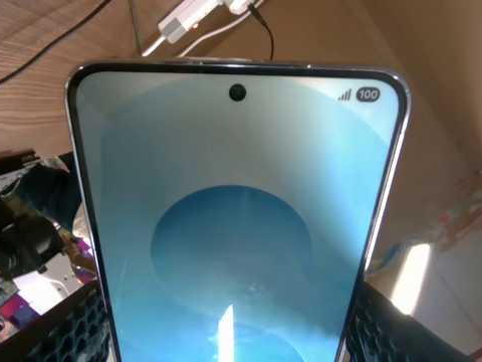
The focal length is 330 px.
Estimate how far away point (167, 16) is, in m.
0.476
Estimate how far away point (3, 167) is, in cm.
51.0
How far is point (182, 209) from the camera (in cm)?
7.6
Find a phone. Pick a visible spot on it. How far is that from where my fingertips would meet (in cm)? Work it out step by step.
Where the fingertips would meet: pixel (226, 297), depth: about 9.5 cm
Phone: pixel (236, 154), depth: about 7.0 cm
Ahead = object depth - fingertip depth = 7.0 - 9.5 = -2.5 cm
Right of the fingertips: about 0.2 cm
Down from the fingertips: about -4.0 cm
Straight-line distance = sqrt(ahead^2 + right^2 + down^2) = sqrt((-2.5)^2 + 0.2^2 + (-4.0)^2) = 4.7 cm
